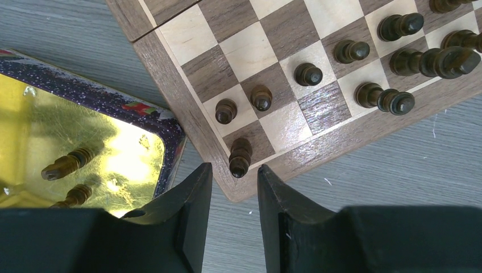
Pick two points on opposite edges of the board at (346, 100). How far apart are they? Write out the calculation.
Physical size ≈ 21.1 cm
Edges: (166, 100), (463, 100)
Size in the image = 463 - 166 = 297 px
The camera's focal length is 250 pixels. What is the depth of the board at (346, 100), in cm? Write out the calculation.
Distance from the camera = focal length × physical size / size in the image = 250 × 21.1 / 297 = 17.8 cm
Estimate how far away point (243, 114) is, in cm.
18.0
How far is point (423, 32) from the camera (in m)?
0.16
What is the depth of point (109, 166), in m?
0.22
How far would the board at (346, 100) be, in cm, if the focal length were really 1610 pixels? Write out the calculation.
Distance from the camera = focal length × physical size / size in the image = 1610 × 21.1 / 297 = 114.4 cm
